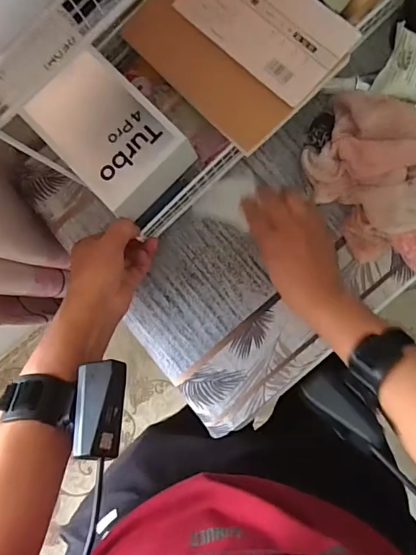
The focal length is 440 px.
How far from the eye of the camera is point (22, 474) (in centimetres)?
32.4

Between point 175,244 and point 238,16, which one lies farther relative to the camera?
point 175,244

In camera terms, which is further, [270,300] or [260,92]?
[270,300]

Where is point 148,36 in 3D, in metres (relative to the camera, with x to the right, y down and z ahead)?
(-0.065, -0.260, 0.458)

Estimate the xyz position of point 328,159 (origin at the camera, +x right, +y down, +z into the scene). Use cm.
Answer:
(12.6, -12.3, 44.6)

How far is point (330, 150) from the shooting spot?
44.3 centimetres

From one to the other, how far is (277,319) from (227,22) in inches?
12.45

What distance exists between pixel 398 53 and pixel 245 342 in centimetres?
34.7

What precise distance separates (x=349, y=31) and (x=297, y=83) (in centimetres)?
7.0

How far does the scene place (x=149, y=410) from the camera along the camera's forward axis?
50.25 inches

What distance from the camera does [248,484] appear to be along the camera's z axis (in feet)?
1.13

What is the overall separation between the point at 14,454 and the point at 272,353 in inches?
10.86

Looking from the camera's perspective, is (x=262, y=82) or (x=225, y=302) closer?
(x=262, y=82)

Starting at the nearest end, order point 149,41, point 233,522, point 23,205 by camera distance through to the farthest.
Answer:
point 233,522 → point 149,41 → point 23,205

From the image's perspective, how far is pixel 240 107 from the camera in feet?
1.41

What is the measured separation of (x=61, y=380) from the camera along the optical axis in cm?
35.4

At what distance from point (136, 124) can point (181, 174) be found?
0.238 ft

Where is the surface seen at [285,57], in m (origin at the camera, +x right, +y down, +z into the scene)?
(0.076, -0.216, 0.415)

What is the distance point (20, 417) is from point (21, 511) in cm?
6.3

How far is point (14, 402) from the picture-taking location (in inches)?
13.08

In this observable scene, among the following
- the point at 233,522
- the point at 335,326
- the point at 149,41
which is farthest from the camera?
the point at 149,41

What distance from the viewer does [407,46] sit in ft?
1.39

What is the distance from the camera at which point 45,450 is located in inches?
13.47
